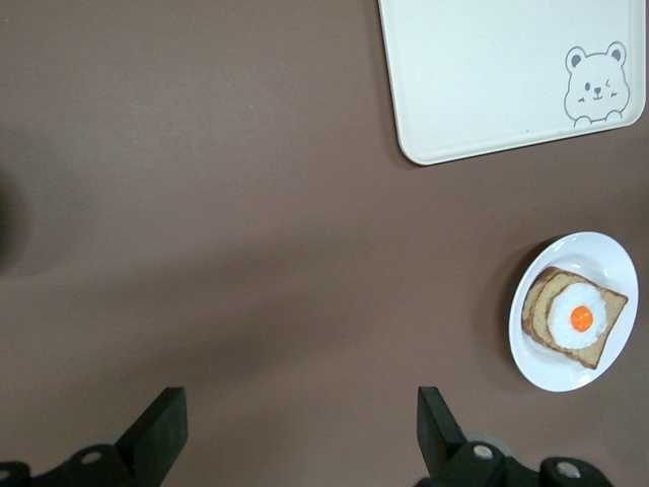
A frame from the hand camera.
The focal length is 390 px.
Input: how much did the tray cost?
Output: I can't tell its price from a photo.
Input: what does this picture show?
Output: It shows a top-down view of a brown surface with a white bear-print tray, a plate of toast and egg, and two black gripper fingers at the bottom.
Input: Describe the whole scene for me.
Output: A brown surface is seen from above, with a white tray with a cartoon bear drawing at the top right. Below it on the right is a white oval plate holding sliced toast topped with a fried egg. Two dark gripper jaws reach in from the bottom edge.
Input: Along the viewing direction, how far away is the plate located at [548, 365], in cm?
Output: 54.2 cm
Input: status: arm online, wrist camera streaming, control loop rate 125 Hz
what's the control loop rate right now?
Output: 125 Hz
